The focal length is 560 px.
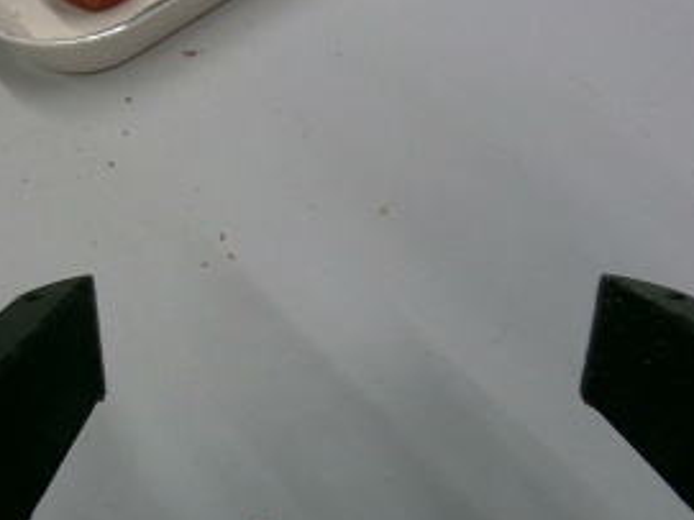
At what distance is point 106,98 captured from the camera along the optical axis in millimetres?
160

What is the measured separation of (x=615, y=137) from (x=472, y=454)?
106 millimetres

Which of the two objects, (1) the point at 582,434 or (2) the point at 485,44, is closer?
(1) the point at 582,434

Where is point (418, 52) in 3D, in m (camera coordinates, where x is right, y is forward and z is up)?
(0.022, 0.180, 0.066)

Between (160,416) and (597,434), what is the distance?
10.2cm

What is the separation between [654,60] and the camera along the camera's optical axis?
0.189 m

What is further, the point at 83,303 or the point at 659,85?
the point at 659,85

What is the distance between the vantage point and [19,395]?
68 millimetres

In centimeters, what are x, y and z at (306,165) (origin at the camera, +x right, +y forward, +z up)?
(-1.2, 15.8, 2.7)

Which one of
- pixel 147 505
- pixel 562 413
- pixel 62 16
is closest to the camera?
pixel 147 505

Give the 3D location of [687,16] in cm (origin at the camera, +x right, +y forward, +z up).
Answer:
(11.4, 20.0, 8.2)

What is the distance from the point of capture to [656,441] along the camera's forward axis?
0.271 ft

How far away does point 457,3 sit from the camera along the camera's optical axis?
0.191 meters

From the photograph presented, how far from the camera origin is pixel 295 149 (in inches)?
6.28

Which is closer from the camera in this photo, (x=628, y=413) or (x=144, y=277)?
(x=628, y=413)

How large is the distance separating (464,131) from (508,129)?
0.044 ft

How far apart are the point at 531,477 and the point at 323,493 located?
0.047m

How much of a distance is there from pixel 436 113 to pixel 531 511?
109mm

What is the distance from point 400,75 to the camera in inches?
6.91

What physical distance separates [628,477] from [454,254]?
6.5 cm

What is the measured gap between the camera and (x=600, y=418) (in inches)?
5.40

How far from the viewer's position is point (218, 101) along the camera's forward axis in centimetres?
16.4

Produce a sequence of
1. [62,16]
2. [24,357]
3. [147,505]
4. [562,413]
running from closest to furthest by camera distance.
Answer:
[24,357] < [147,505] < [562,413] < [62,16]
